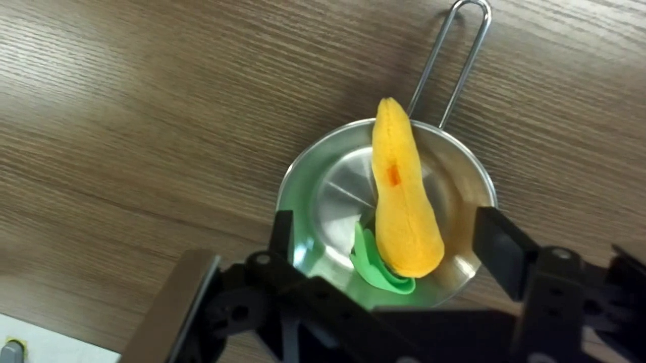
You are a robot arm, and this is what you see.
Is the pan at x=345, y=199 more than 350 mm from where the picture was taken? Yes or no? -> No.
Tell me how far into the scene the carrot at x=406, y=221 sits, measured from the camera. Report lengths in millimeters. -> 197 mm.
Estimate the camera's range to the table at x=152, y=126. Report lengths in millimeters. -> 258 mm.
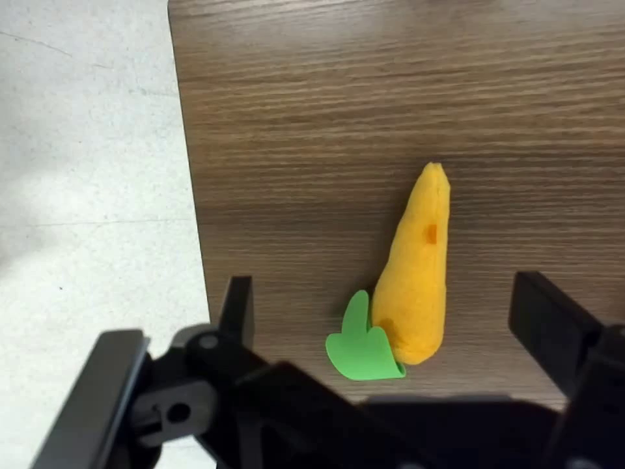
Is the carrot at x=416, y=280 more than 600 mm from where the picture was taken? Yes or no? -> No.
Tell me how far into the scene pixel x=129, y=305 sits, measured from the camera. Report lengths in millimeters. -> 1150 mm.
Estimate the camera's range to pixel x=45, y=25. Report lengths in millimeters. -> 952 mm.
